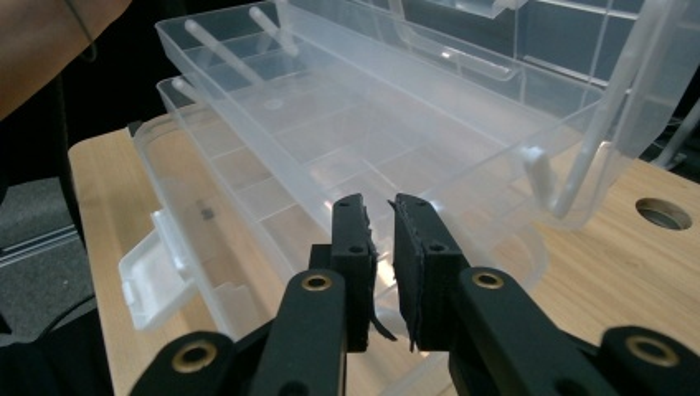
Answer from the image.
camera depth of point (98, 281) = 32.6 cm
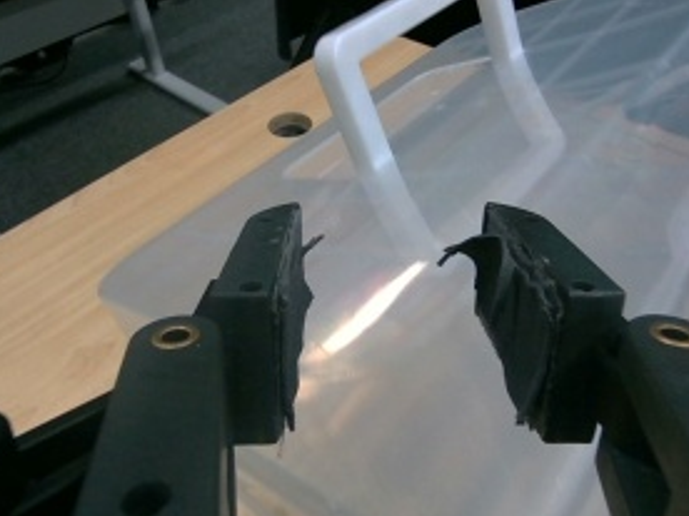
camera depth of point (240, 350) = 8.1 cm
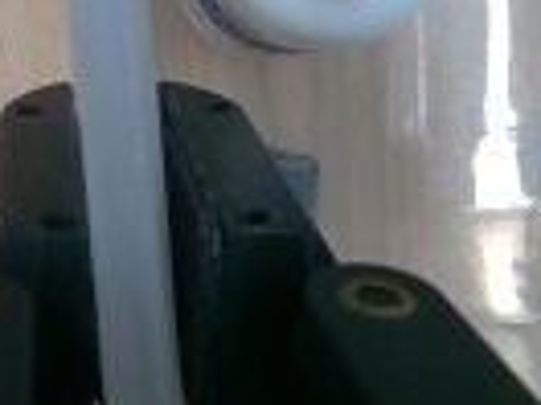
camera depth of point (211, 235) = 7.6 cm
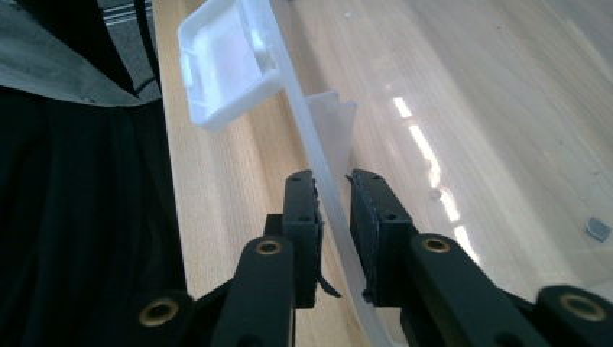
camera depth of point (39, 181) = 21.3 cm
